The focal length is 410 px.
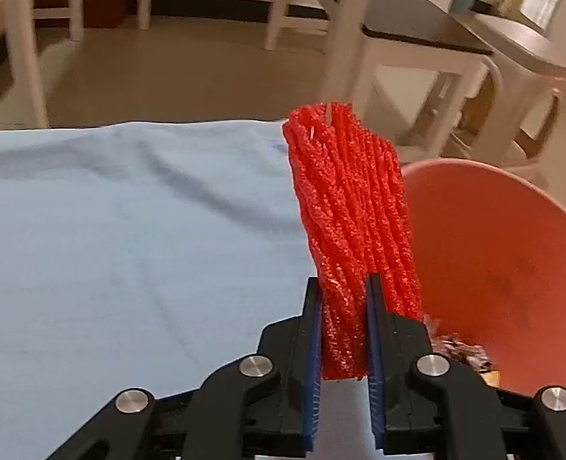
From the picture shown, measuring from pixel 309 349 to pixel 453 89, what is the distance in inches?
35.23

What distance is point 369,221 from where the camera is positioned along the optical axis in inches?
4.96

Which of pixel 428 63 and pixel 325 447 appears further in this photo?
pixel 428 63

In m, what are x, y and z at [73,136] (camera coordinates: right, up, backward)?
(-0.174, 0.070, -0.295)

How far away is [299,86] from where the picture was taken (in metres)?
1.367

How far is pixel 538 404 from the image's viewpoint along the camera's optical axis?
0.062m

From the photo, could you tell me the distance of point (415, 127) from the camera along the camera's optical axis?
3.679ft

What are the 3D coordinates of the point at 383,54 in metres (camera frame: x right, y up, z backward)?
(0.186, 0.332, -0.703)

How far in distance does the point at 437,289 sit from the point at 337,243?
0.333 m

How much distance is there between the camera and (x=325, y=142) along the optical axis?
0.406ft

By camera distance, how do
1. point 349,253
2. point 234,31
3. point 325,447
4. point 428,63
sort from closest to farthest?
point 349,253 < point 325,447 < point 428,63 < point 234,31

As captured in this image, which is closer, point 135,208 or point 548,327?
point 135,208

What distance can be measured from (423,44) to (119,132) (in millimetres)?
635

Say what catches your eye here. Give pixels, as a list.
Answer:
- red foam mesh sleeve (351, 208)

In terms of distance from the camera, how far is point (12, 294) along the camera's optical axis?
0.724 feet

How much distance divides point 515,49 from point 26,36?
105.9 centimetres

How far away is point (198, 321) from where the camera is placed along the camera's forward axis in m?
0.234

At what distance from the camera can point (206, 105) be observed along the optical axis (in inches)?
48.09
